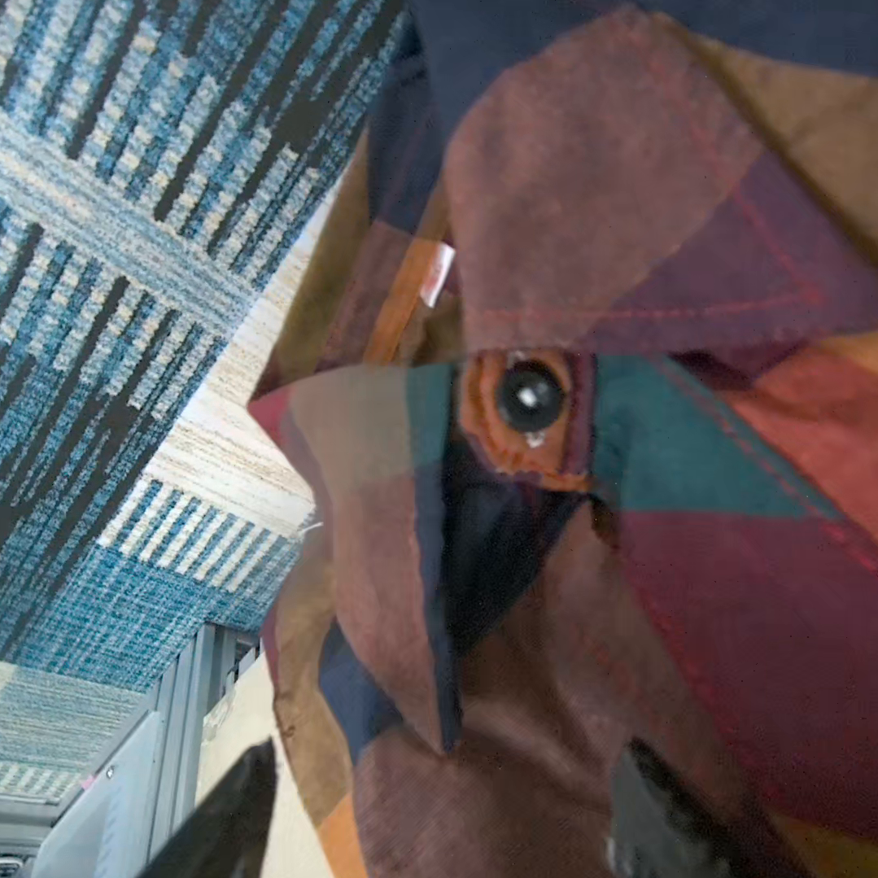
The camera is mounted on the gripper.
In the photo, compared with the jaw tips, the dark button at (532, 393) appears higher.
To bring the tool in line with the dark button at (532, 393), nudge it right.
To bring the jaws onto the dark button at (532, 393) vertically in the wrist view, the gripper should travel 5.4 centimetres up.
